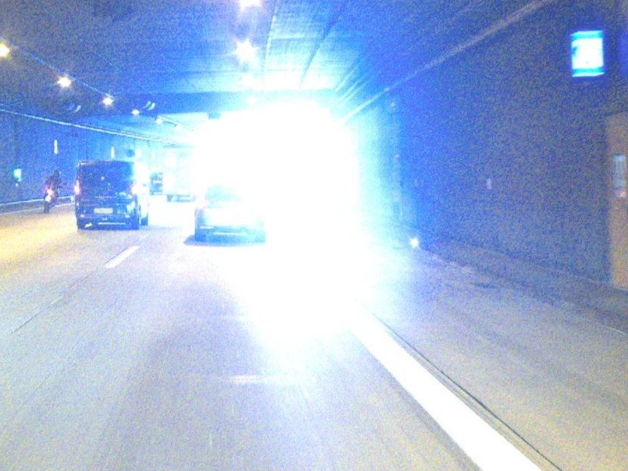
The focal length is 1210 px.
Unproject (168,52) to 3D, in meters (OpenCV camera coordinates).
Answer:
(-4.33, -5.19, 35.75)

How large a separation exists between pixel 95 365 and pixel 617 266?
901 centimetres

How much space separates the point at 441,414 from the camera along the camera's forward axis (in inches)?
320

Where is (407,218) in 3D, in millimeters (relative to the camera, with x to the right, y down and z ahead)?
(2776, -494, 36422)

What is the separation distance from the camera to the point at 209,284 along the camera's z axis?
17807 millimetres

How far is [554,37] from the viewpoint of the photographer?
758 inches

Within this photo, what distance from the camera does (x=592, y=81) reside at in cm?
1620

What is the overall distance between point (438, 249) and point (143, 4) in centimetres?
795

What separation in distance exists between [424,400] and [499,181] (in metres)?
15.3

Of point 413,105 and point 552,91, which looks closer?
point 552,91

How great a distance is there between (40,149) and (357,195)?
18.1m

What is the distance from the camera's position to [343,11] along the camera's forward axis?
27.5 meters

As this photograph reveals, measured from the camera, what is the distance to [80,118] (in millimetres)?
71295

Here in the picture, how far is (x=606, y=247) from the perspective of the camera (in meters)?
17.2

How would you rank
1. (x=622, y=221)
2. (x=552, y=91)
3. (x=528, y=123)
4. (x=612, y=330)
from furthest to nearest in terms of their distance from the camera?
1. (x=528, y=123)
2. (x=552, y=91)
3. (x=622, y=221)
4. (x=612, y=330)

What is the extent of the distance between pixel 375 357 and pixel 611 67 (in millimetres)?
7128

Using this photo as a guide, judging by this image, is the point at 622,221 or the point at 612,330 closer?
the point at 612,330

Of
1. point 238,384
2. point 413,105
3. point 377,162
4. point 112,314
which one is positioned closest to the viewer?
point 238,384

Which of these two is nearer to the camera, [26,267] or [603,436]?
[603,436]

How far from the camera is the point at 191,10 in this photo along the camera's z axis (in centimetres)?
2663

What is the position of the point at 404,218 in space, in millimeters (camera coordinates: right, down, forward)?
(2716, -508, 37010)

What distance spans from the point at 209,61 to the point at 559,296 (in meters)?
25.2

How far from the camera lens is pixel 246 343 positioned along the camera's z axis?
37.3 ft
